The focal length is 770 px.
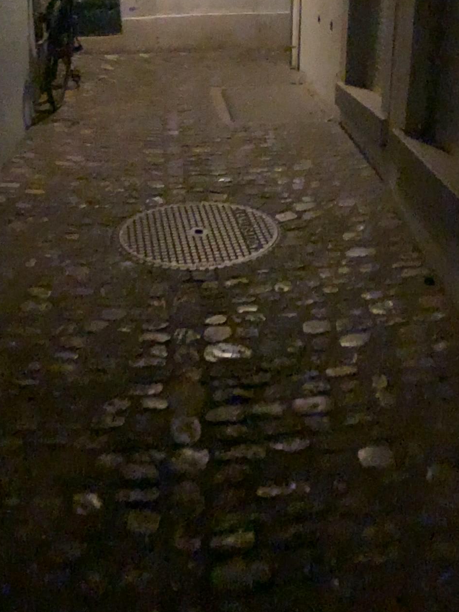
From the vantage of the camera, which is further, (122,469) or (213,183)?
(213,183)

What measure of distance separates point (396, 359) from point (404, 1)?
1.88 metres

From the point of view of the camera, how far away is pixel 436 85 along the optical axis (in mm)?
3079

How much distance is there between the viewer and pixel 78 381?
7.46 feet

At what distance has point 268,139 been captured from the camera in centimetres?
440

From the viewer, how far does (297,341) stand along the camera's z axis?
2.46 m

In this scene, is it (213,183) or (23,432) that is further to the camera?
(213,183)

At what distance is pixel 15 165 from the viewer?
153 inches

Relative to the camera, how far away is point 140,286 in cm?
284

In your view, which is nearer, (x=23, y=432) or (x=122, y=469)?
(x=122, y=469)

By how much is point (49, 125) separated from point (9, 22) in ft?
2.35

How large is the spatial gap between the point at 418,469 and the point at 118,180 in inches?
95.2

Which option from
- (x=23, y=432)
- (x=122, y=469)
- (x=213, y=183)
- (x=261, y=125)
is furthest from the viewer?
(x=261, y=125)

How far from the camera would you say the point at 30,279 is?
2849mm

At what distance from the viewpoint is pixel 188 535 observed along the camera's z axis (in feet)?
5.68

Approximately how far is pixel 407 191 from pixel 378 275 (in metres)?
0.67

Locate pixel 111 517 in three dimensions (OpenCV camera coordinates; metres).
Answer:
(-0.27, 0.47, 1.79)

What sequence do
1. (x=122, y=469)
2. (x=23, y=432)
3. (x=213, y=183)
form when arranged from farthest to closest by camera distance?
(x=213, y=183) > (x=23, y=432) > (x=122, y=469)

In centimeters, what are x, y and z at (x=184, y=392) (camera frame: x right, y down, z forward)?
(-13, 25, 223)

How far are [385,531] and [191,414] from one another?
0.64m

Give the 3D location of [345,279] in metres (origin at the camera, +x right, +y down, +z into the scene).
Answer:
(0.43, -0.10, 2.84)

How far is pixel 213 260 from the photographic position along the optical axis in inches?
120

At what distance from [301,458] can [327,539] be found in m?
0.27
